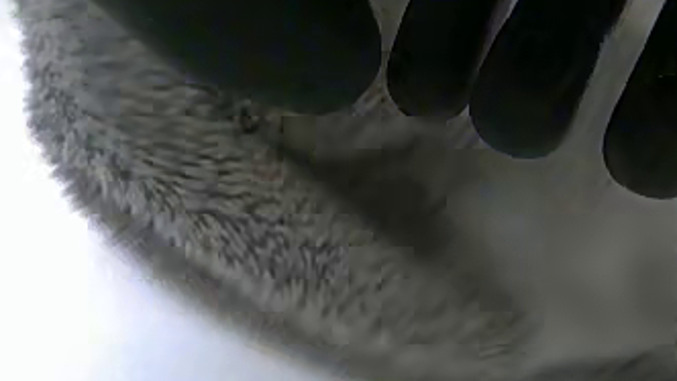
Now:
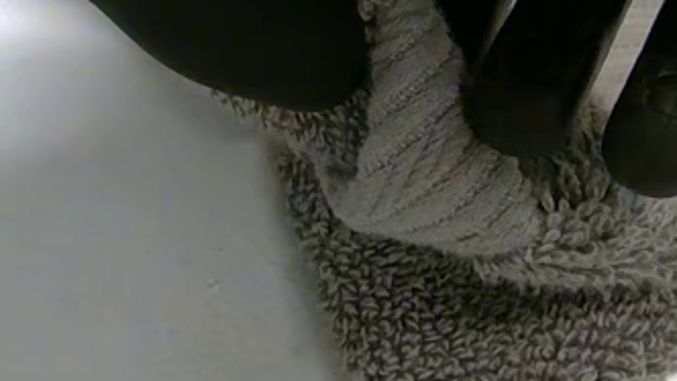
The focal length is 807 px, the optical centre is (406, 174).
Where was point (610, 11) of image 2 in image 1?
on the gripper
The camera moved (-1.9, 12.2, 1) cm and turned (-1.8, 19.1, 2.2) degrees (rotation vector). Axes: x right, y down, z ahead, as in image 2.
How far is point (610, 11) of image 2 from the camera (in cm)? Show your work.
Match in image 1: it moves with the camera, so can't triangulate
Estimated depth: about 12.1 cm
